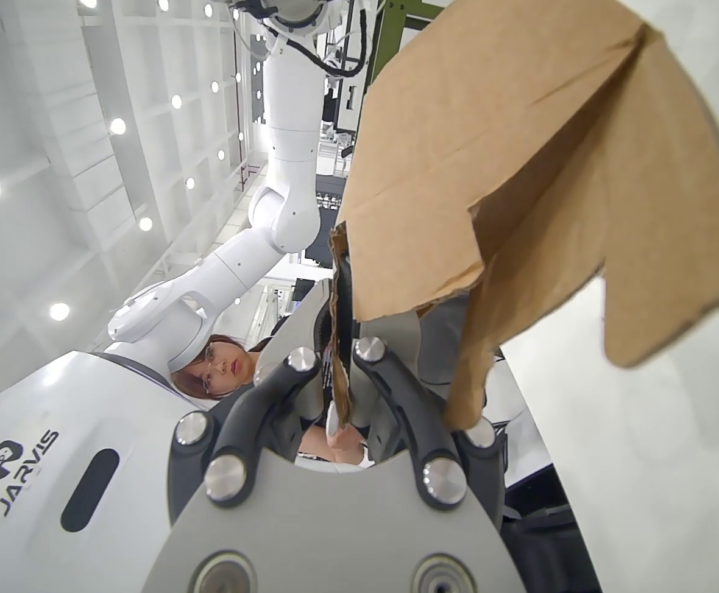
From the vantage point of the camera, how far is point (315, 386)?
0.279 ft

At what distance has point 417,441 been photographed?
0.066 m

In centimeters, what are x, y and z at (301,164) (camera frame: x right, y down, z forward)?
(-8.8, -19.9, 41.8)

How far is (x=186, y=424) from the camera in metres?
0.068

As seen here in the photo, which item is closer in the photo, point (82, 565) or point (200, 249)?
point (82, 565)

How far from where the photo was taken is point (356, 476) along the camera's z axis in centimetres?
6.1

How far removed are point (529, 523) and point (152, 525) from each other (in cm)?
69.2

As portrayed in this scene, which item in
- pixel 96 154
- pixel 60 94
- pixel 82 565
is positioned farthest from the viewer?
pixel 96 154

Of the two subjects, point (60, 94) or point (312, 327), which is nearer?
point (312, 327)

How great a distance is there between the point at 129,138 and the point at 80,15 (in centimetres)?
151.6

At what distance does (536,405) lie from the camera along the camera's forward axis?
337 millimetres

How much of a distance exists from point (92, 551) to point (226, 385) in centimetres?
57.6

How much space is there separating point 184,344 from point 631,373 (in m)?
0.550

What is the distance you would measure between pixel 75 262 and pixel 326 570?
5146 mm

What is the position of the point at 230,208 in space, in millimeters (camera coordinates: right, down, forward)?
(-2895, -1954, 6193)

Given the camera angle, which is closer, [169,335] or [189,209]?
[169,335]

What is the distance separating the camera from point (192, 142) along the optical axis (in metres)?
4.909

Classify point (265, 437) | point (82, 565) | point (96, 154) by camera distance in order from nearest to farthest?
point (265, 437) → point (82, 565) → point (96, 154)

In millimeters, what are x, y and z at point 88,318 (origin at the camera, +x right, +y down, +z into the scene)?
(-3811, 326, 3790)

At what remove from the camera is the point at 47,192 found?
3.089m

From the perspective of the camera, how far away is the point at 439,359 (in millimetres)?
677

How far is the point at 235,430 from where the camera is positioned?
6.5cm

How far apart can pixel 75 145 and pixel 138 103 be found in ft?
3.669
